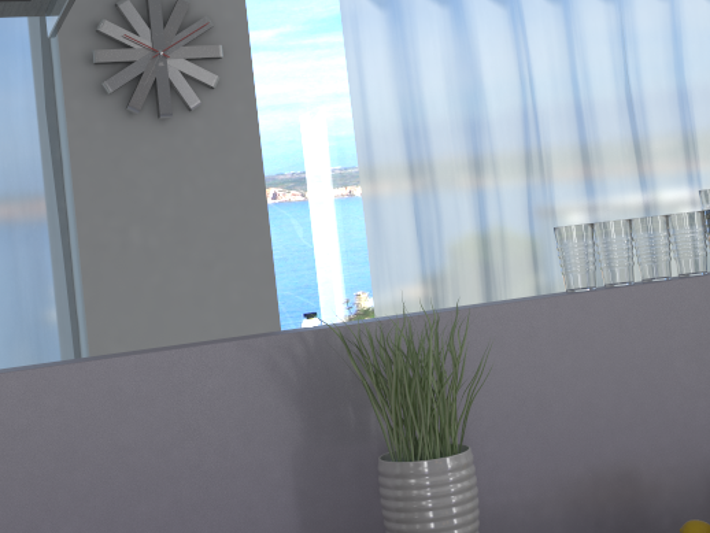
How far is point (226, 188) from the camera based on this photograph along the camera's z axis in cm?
485

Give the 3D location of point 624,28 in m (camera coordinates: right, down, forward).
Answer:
(1.27, -1.12, 5.61)

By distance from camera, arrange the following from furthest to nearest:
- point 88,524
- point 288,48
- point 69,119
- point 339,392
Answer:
point 288,48 → point 69,119 → point 339,392 → point 88,524

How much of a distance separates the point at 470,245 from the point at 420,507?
351cm

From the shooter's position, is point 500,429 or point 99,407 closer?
point 99,407

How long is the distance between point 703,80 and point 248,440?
4.39 meters

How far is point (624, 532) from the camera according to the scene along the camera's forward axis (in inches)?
83.8

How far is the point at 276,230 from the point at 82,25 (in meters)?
1.18

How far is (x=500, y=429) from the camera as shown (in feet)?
6.74

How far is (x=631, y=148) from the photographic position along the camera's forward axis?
554 centimetres

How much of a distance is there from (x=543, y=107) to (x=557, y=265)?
2.35 ft

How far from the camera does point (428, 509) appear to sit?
5.91 ft

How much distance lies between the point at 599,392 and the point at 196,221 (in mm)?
2914

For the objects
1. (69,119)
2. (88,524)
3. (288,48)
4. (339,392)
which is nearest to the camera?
(88,524)

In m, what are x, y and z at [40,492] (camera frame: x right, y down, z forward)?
(-0.45, 0.32, 1.81)

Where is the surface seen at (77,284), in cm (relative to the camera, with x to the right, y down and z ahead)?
(-108, 7, 480)

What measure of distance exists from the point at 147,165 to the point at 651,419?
2993mm

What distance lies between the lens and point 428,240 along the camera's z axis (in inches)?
206

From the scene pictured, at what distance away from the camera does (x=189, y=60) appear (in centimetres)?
482

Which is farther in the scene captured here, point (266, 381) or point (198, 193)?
point (198, 193)

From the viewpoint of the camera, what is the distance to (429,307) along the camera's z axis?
519 centimetres

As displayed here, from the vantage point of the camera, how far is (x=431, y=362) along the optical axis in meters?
1.82

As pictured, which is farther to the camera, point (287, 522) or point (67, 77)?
point (67, 77)
